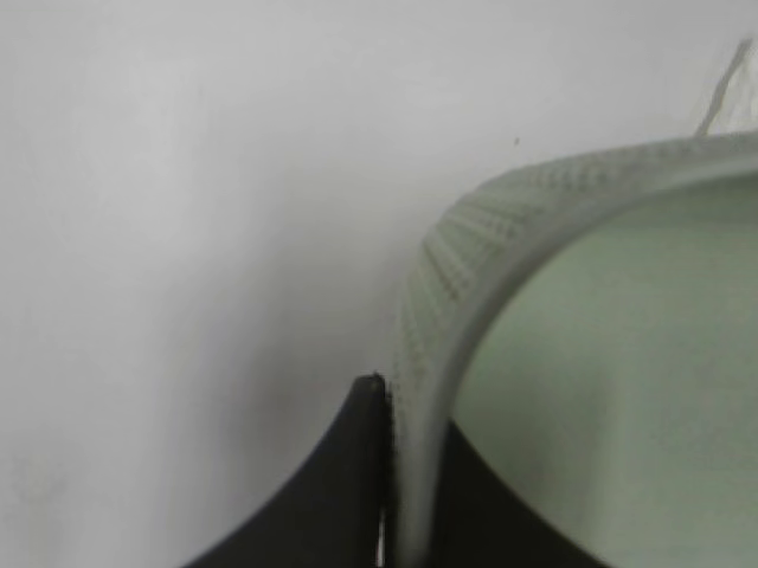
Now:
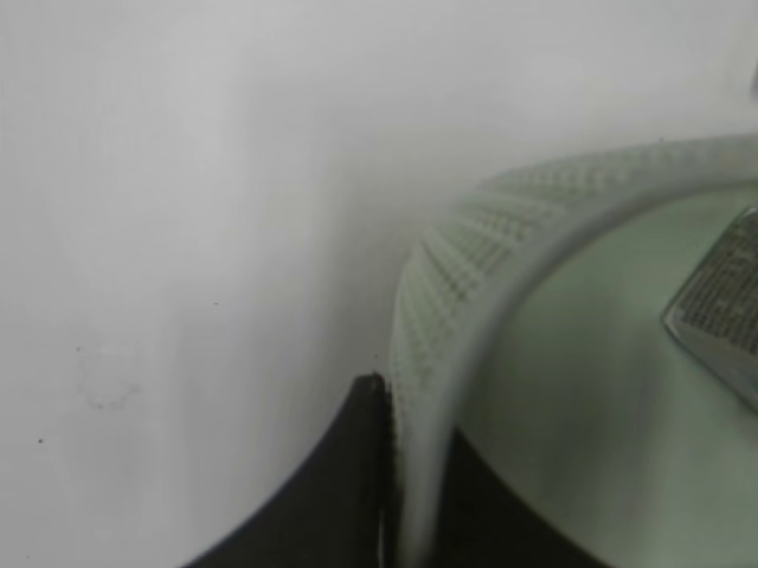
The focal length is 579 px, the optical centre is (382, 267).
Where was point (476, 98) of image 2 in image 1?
[324, 256]
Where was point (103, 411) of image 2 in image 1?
[37, 492]
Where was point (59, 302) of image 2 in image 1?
[4, 409]
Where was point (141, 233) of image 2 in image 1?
[72, 355]
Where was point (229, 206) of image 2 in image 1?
[141, 333]
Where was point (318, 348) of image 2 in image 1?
[210, 435]
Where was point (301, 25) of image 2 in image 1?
[197, 208]
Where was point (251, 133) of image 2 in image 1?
[160, 281]
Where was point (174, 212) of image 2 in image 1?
[98, 339]
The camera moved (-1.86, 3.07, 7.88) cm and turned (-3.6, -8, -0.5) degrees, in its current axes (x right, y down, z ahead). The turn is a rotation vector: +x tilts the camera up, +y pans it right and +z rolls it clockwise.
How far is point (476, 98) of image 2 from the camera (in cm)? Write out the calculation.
In image 1: (324, 256)
Lens distortion: small
With the camera's turn undone = (324, 256) rotated by (3.6, 8, 0.5) degrees = (405, 219)
Shift in y = 219 − 98 = 121 px
Pixels from centre = 219 − 267 = -48 px
Depth = (focal length × move down − pixels from centre × move ahead) / shift = (579 × 3.07 − (-48) × 7.88) / 121 = (1777.53 − (-378.24)) / 121 = 2155.77 / 121 = 17.8 cm
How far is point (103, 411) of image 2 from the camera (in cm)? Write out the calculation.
In image 1: (37, 492)
Lens distortion: small
With the camera's turn undone = (37, 492) rotated by (3.6, 8, 0.5) degrees = (143, 435)
Shift in x = 143 − 103 = 40 px
Pixels from centre = 143 − 382 = -239 px
Depth = (focal length × move right − pixels from centre × move ahead) / shift = (579 × (-1.86) − (-239) × 7.88) / 40 = (-1076.94 − (-1883.32)) / 40 = 806.38 / 40 = 20.2 cm
